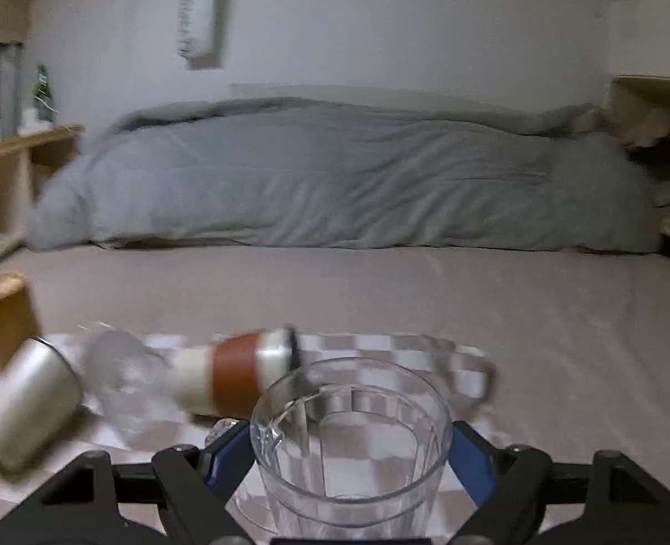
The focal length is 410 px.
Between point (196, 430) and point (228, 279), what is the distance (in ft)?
1.67

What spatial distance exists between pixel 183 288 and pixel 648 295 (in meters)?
1.03

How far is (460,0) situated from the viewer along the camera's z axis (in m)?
1.14

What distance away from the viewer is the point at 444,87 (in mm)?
1265

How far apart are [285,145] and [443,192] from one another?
430 mm

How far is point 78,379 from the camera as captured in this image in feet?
0.98

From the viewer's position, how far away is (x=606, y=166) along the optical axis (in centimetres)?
110.2

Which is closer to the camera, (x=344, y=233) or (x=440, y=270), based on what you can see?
(x=440, y=270)

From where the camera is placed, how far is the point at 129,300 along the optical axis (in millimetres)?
704

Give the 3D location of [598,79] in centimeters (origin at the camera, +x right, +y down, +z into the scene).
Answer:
(99.9, -79.8, 124.3)

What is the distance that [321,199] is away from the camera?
990 millimetres

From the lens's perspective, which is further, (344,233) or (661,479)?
(344,233)

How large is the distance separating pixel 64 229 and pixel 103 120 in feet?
1.72

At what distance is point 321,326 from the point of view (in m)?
0.64

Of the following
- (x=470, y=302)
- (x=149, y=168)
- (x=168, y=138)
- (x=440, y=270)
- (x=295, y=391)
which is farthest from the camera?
(x=168, y=138)

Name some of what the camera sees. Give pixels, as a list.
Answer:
- clear plastic cup (349, 451)

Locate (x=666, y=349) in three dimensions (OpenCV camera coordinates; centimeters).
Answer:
(60.3, 11.8, 56.2)

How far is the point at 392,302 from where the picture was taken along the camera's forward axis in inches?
28.38
